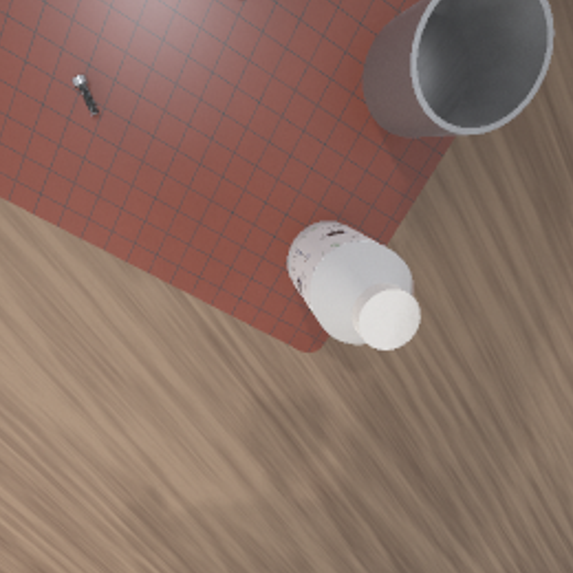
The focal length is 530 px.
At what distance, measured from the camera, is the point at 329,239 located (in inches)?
13.13

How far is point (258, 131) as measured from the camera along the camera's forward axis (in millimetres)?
374

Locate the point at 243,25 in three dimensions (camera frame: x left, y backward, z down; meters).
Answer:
(0.028, -0.360, -0.152)

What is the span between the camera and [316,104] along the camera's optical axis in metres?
0.377

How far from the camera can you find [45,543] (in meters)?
0.421

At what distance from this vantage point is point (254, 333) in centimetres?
40.6

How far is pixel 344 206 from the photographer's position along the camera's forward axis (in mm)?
394

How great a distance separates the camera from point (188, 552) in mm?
444

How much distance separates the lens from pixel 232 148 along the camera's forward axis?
37.4 centimetres
